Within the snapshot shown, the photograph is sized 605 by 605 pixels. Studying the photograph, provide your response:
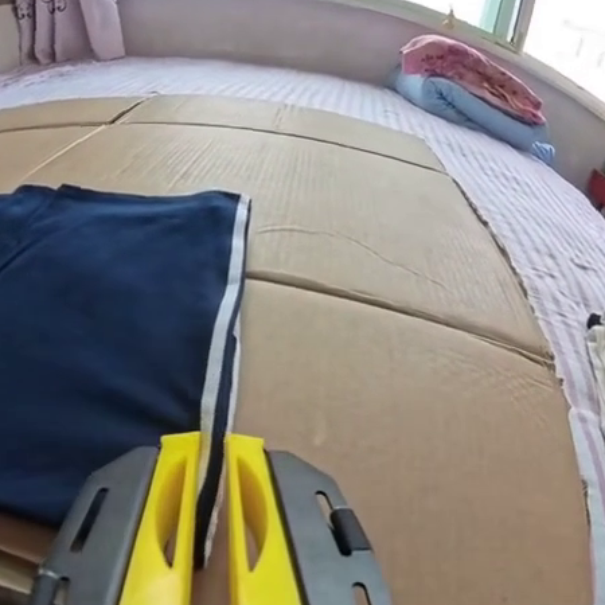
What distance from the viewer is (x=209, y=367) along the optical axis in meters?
0.32

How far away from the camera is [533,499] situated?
332mm

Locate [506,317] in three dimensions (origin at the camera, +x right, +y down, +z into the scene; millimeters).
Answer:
(304, 4, 552)

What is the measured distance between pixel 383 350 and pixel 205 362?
200 millimetres

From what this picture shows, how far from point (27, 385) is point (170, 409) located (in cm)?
14.1

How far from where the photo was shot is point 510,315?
1.841 ft

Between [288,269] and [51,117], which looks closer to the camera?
[288,269]

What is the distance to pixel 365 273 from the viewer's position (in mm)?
535

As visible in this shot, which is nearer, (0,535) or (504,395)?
(0,535)

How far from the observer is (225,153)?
2.693 feet

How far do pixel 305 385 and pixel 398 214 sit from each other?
471 millimetres

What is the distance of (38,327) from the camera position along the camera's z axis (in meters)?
0.33

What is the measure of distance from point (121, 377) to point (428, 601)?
327 mm

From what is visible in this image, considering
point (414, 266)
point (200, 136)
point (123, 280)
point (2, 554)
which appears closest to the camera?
point (2, 554)

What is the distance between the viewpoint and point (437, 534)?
0.914 ft

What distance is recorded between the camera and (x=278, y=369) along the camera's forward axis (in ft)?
1.21

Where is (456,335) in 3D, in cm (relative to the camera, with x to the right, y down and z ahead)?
(19.7, 3.2, 48.4)

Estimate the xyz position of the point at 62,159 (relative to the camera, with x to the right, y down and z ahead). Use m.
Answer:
(-0.491, -0.359, 0.734)

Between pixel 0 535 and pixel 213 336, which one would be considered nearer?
pixel 0 535

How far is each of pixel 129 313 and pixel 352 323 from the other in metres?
0.25

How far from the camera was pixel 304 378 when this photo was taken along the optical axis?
1.208 ft

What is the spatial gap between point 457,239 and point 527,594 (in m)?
0.58

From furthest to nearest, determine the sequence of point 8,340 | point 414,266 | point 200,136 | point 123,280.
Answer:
1. point 200,136
2. point 414,266
3. point 123,280
4. point 8,340
